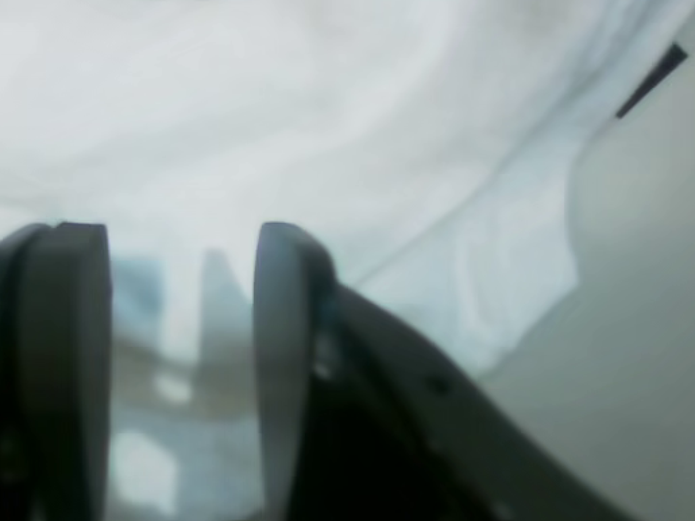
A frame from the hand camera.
[INFO] the spot at (583,154) depth: 18.4 centimeters
[INFO] distant one of the spot at (163,330), the spot at (535,348): the spot at (535,348)
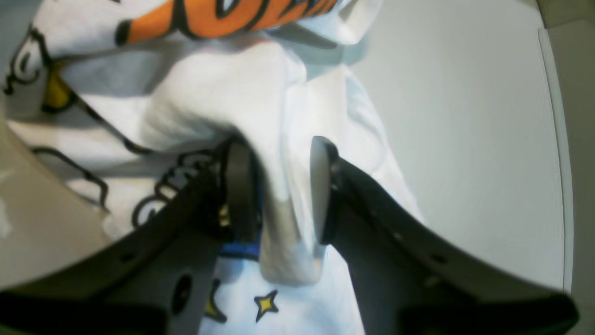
[INFO] the spot at (454,198) depth: 24.6 centimeters
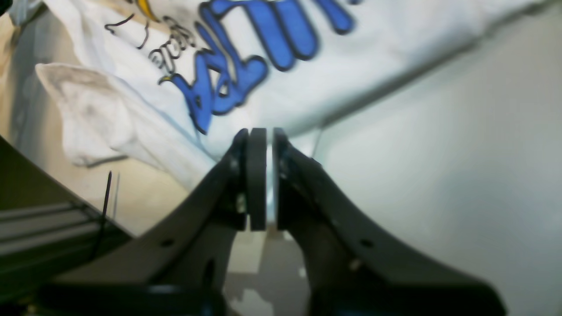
[INFO] the spot at (545,173) depth: 15.1 centimeters
